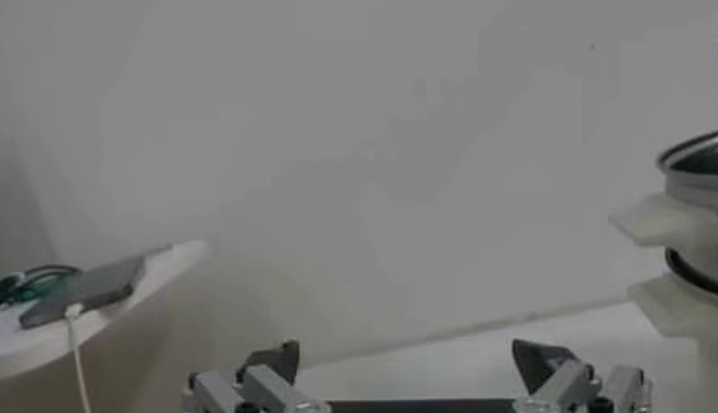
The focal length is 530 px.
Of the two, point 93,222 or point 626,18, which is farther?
point 93,222

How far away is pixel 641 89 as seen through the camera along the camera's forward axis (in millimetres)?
632

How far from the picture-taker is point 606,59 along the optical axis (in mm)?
632

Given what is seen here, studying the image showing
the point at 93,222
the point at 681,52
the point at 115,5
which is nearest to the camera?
the point at 681,52

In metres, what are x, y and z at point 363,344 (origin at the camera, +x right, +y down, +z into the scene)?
(0.007, 0.191, 0.732)

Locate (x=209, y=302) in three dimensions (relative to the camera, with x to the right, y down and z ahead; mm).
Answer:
(-211, 136, 760)

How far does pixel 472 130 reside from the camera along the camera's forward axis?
2.194ft

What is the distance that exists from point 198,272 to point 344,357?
237 millimetres

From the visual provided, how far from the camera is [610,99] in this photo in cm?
63.9

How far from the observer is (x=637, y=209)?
352mm

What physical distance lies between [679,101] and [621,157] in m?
0.093

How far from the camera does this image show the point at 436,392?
567 mm

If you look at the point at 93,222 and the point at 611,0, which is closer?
the point at 611,0

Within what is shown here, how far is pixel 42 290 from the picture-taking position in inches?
21.66

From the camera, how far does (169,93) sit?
72.3cm

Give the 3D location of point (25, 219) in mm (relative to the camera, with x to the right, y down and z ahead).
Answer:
(-485, 19, 787)

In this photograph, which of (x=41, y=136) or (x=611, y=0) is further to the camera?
(x=41, y=136)

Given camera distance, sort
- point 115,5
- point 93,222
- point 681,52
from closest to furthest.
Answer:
point 681,52
point 115,5
point 93,222

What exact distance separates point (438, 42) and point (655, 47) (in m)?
0.257

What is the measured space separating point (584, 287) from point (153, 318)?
604 millimetres

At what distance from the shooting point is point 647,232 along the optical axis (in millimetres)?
310

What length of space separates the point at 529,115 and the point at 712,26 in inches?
9.04

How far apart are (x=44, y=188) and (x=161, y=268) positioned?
13.57 inches
